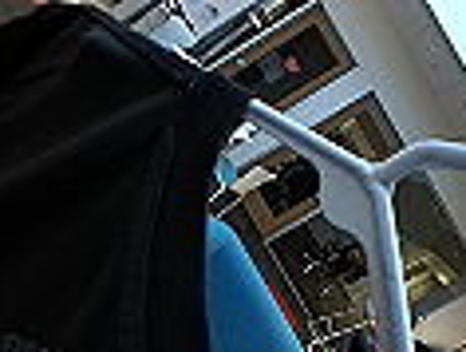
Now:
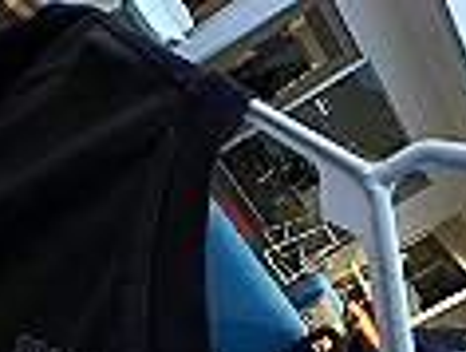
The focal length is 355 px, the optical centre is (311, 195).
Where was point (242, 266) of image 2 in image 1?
[284, 340]
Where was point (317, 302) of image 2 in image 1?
out of view
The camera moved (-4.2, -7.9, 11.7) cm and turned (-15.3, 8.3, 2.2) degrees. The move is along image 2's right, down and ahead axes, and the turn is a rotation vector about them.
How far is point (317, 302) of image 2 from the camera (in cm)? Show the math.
Match in image 1: out of view, so can't triangulate
Depth by eye: about 216.8 cm
